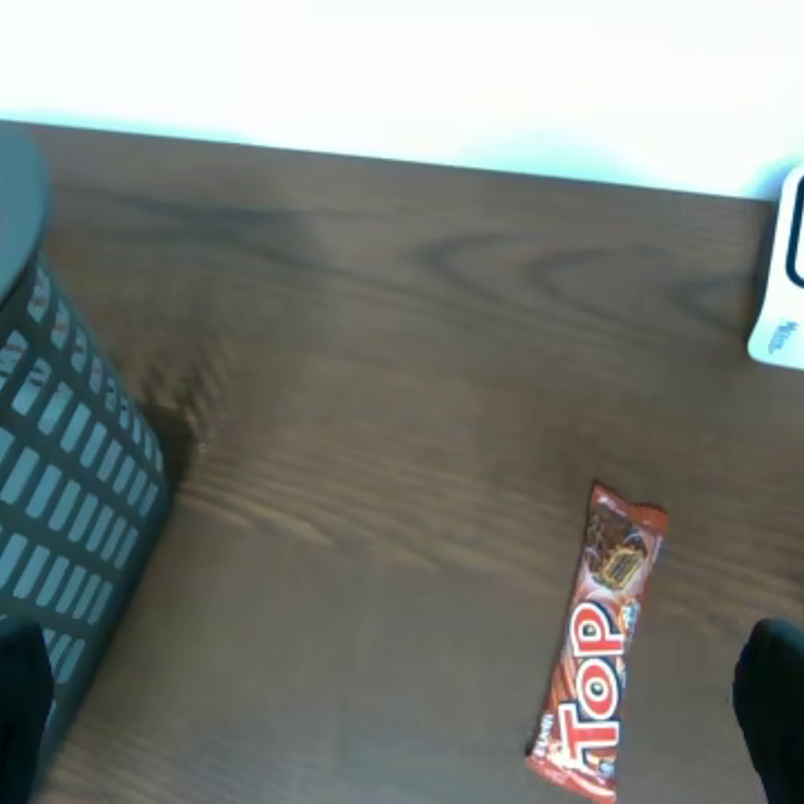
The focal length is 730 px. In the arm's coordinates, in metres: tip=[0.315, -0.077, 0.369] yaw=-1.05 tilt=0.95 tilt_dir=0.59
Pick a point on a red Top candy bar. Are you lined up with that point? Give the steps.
Red Top candy bar: at (577, 733)
Where the gripper would land if it went straight down: (445, 760)
Offset right in the picture ≈ 0.077 m
Offset up in the picture ≈ 0.014 m
Picture right, in the arm's axes = (cos(yaw), sin(yaw)) = (cos(-1.05), sin(-1.05)) = (0.498, -0.867)
Picture up, in the arm's axes = (-sin(yaw), cos(yaw)) = (0.867, 0.498)
Move = offset right × picture right + offset up × picture up = 0.077 × (0.498, -0.867) + 0.014 × (0.867, 0.498) = (0.050, -0.060) m
New position = tip + move = (0.315, -0.077) + (0.050, -0.060) = (0.365, -0.137) m
Length of the move = √(0.050² + (-0.060)²) = 0.078 m
Lined up (within 0.02 m)? 0.078 ≥ 0.02, so no
